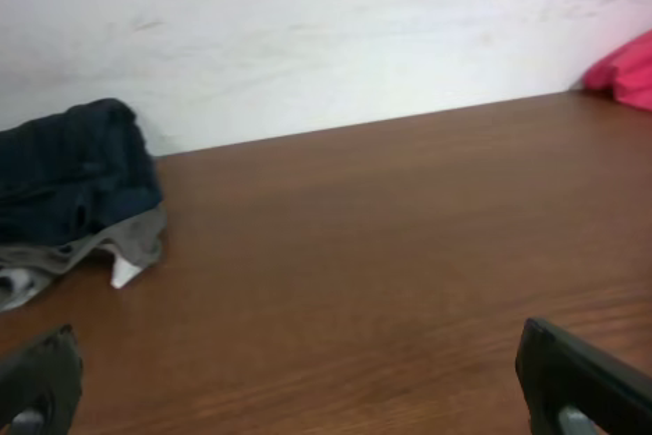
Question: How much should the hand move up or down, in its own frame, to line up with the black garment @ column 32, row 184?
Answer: Down 4.3in

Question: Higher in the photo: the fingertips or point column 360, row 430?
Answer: The fingertips

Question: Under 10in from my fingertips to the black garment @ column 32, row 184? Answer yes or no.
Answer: No

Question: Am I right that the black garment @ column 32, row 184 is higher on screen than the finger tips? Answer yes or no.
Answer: Yes

